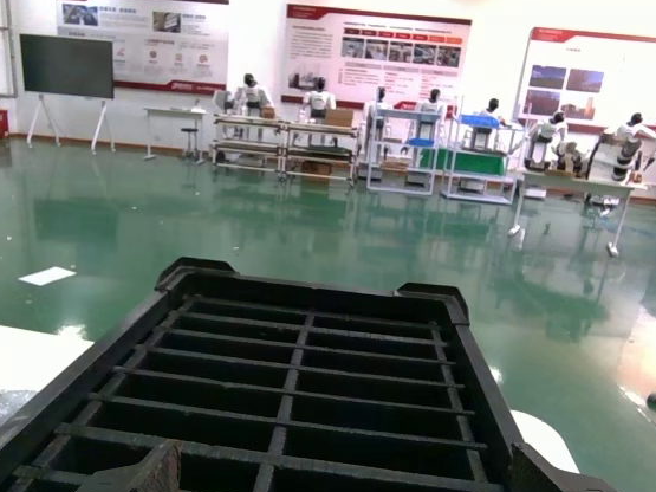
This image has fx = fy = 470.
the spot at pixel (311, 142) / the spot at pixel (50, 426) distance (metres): 6.13
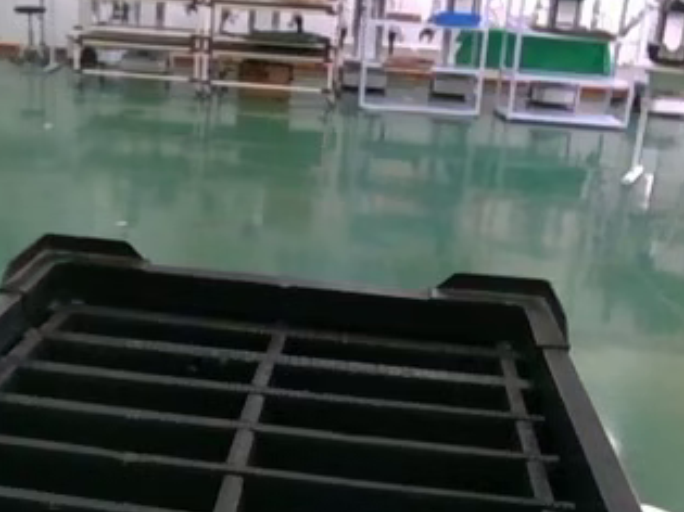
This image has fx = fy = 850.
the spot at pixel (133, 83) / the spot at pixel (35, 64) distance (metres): 0.98
